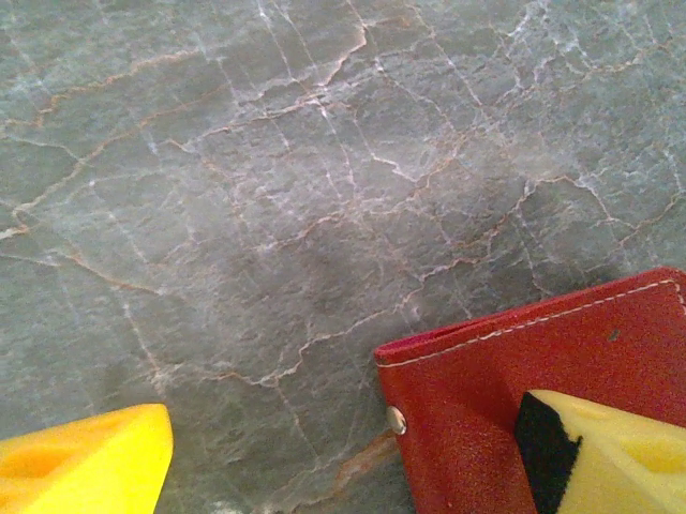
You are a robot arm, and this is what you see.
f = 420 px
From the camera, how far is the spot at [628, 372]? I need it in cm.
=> 9.7
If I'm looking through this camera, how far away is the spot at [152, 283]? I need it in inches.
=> 3.9
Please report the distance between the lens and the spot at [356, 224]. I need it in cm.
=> 10.5
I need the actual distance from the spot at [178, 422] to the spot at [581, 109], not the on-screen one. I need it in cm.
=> 13.1
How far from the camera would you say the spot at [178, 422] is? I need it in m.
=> 0.099
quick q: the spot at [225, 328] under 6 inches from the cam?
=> yes
